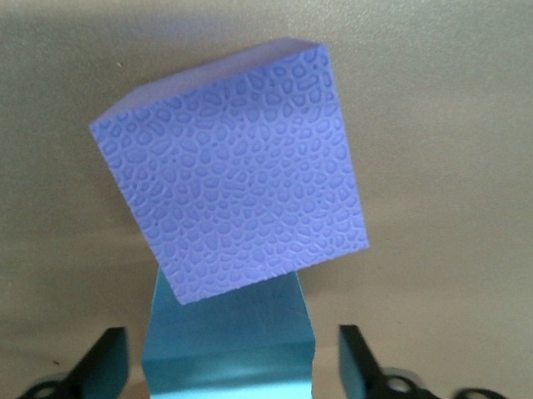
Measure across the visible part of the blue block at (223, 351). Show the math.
Physical size ≈ 5.5 cm
Edges: (144, 351), (314, 351)
Apparent size = 314 − 144 = 170 px
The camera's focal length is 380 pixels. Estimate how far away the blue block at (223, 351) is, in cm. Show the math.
Depth = focal length × physical size / apparent size = 380 × 5.5 / 170 = 12.3 cm
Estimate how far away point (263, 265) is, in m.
0.105
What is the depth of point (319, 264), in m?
0.186
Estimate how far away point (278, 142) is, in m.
0.091
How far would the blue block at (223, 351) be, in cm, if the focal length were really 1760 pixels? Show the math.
Depth = focal length × physical size / apparent size = 1760 × 5.5 / 170 = 56.9 cm
